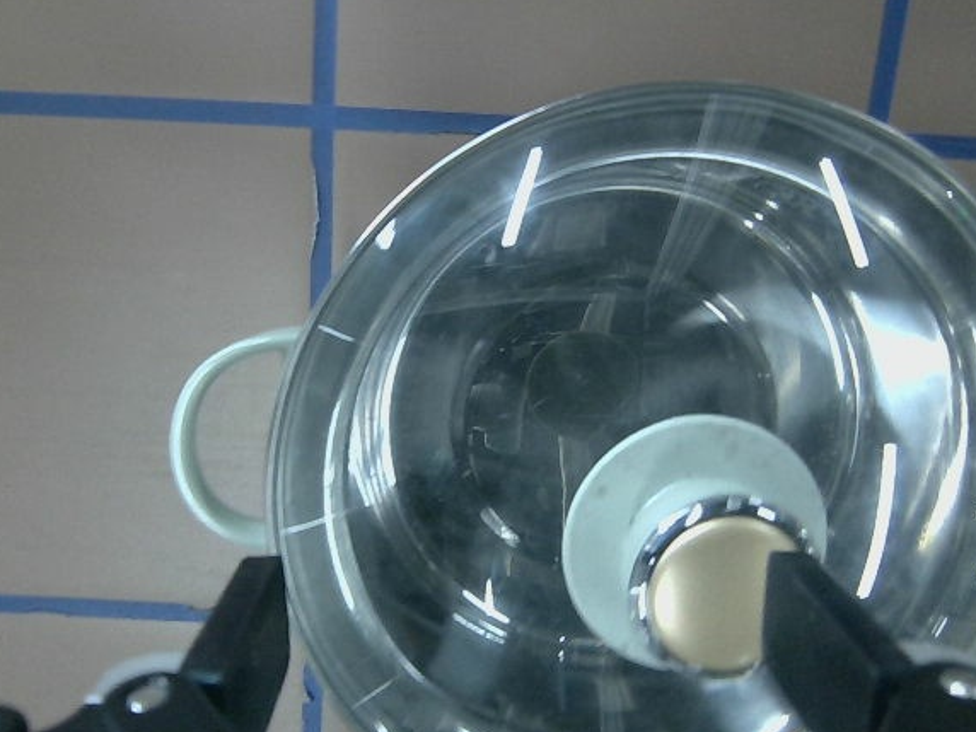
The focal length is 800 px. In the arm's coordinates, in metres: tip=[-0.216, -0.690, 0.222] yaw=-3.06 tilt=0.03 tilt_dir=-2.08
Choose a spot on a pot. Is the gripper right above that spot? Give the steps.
Pot: pixel (662, 309)
Where the gripper would land: (495, 392)
Gap right in the image ≈ 0.071 m
Gap up in the image ≈ 0.034 m
Image right, in the arm's axes = (cos(yaw), sin(yaw)) = (cos(-3.06), sin(-3.06)) = (-0.997, -0.082)
Image up, in the arm's axes = (-sin(yaw), cos(yaw)) = (0.082, -0.997)
Move = gap right · image right + gap up · image up = 0.071 · (-0.997, -0.082) + 0.034 · (0.082, -0.997) = (-0.068, -0.040) m
New position = tip + move = (-0.216, -0.690) + (-0.068, -0.040) = (-0.284, -0.730) m
Distance to move = √((-0.068)² + (-0.040)²) = 0.079 m
Lined up (within 0.02 m)? 0.079 ≥ 0.02, so no
